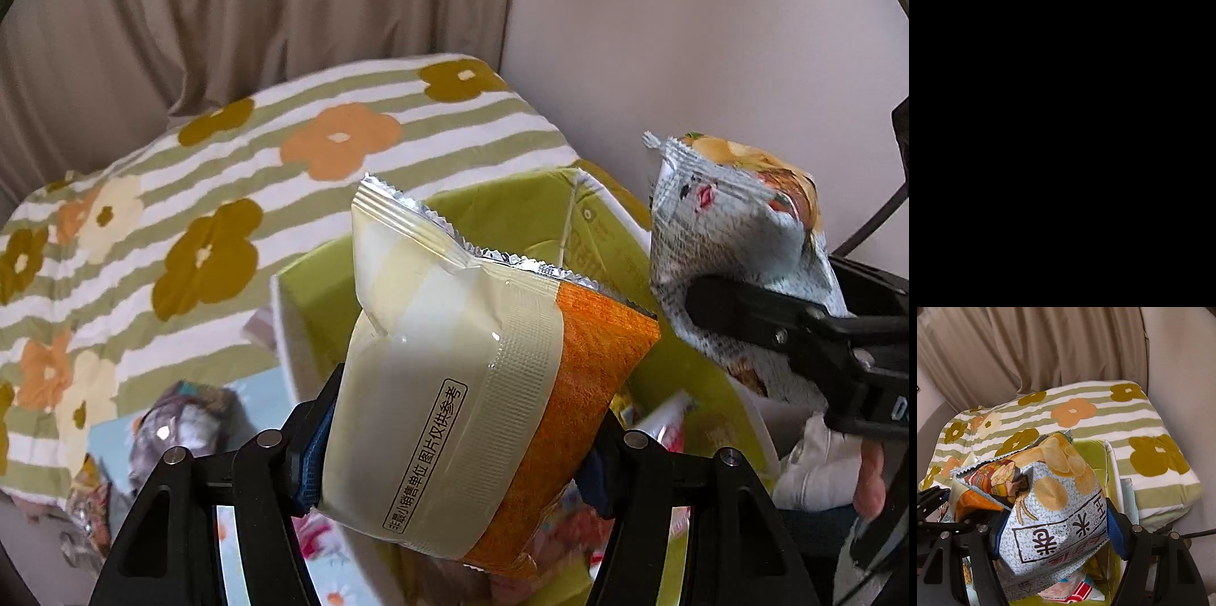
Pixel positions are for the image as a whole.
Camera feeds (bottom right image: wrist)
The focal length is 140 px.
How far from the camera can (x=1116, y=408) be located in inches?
31.14

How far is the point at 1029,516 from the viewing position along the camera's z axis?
68mm

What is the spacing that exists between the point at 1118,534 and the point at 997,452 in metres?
0.885

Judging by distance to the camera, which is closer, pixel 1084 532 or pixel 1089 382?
pixel 1084 532

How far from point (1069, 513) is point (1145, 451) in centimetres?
54.5

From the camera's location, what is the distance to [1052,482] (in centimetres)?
7.5

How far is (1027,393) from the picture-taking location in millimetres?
1299

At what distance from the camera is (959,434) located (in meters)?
1.057

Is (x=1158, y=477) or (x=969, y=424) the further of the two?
(x=969, y=424)

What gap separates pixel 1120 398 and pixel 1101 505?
935mm

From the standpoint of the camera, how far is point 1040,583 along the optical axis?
6.7cm

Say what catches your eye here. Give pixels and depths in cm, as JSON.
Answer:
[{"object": "green box", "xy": [1114, 468], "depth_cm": 21.5}, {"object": "grey chip bag", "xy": [1052, 505], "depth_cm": 7.1}]

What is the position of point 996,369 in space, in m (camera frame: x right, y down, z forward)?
(-0.676, -0.877, 1.079)

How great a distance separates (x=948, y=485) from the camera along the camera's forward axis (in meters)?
0.725

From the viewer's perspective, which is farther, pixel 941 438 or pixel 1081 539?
pixel 941 438

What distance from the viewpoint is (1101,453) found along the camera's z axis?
273 mm

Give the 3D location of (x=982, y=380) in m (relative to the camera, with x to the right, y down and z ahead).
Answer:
(-0.898, -0.845, 1.183)

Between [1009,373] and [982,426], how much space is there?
0.600 metres
